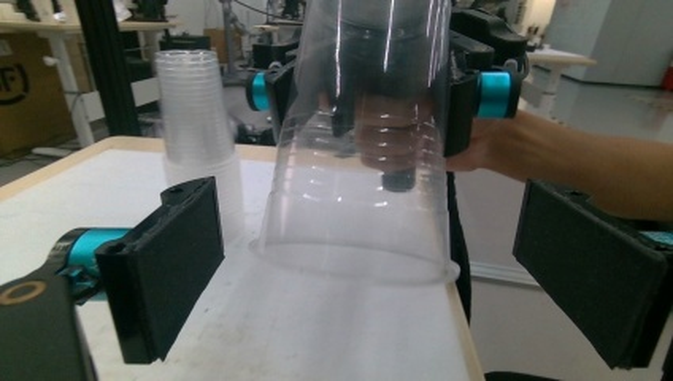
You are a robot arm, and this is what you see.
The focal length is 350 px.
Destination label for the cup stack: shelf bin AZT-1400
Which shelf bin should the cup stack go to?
The cup stack should go to shelf bin AZT-1400.
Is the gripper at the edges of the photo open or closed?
The gripper is open.
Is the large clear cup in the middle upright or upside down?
Upside down
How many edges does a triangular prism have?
Nine edges
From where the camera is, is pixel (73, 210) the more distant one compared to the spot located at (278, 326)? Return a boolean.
True
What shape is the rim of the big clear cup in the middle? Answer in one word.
Round
